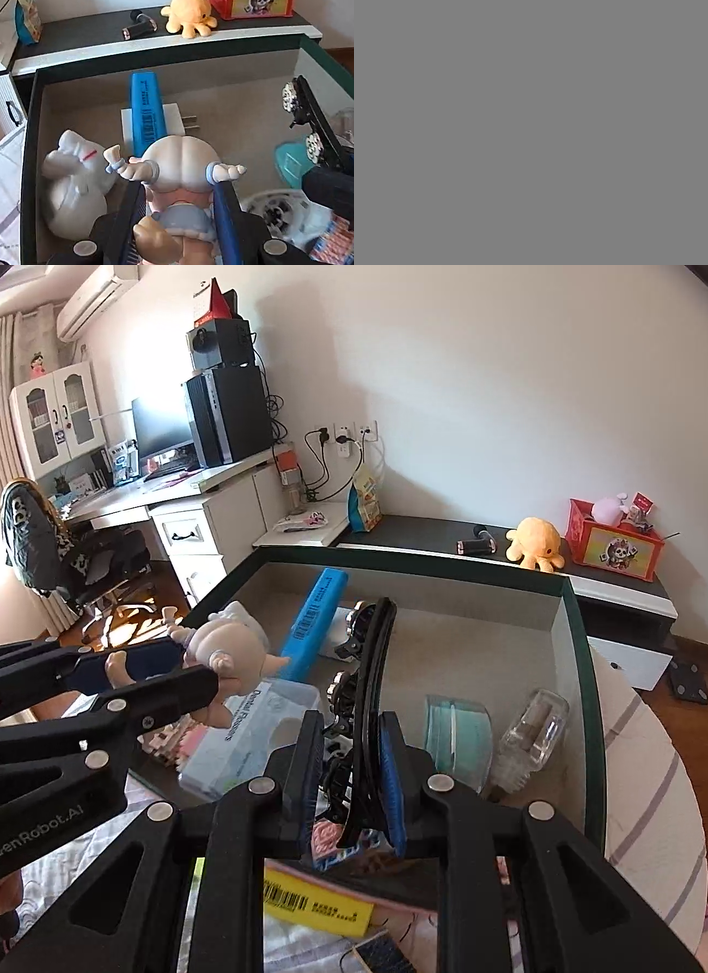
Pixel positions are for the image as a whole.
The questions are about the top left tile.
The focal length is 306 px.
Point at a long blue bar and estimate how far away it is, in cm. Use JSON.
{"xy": [147, 110], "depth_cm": 23.2}
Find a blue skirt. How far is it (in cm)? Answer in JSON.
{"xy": [177, 211], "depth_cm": 11.6}
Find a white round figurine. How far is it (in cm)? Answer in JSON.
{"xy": [75, 186], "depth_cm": 17.6}
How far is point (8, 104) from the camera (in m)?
0.958
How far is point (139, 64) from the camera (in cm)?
28.2
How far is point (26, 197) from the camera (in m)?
0.161
